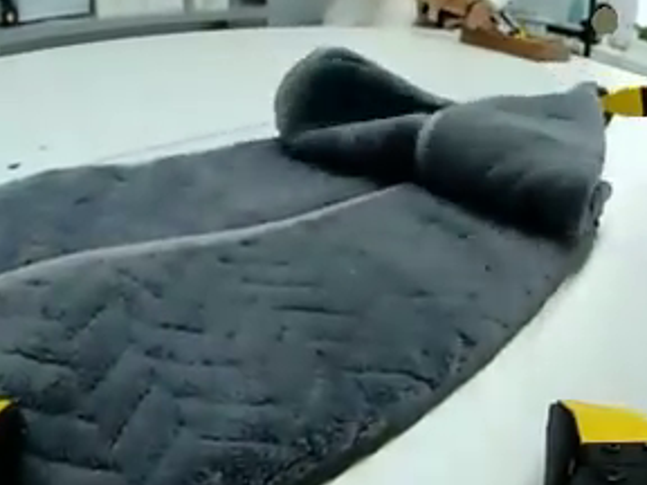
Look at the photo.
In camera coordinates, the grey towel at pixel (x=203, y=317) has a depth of 166 millimetres.
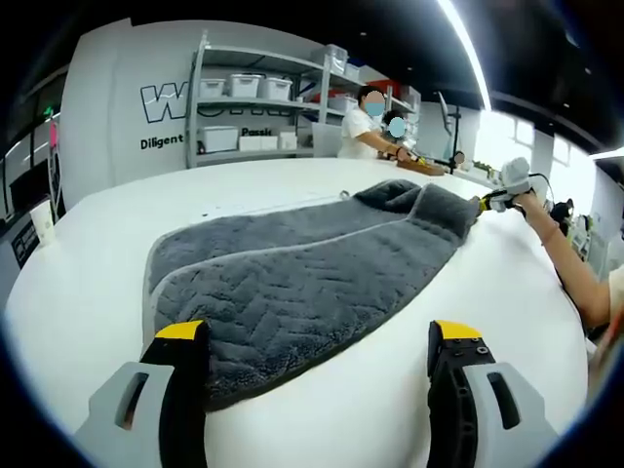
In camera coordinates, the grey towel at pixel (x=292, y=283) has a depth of 168 millimetres.
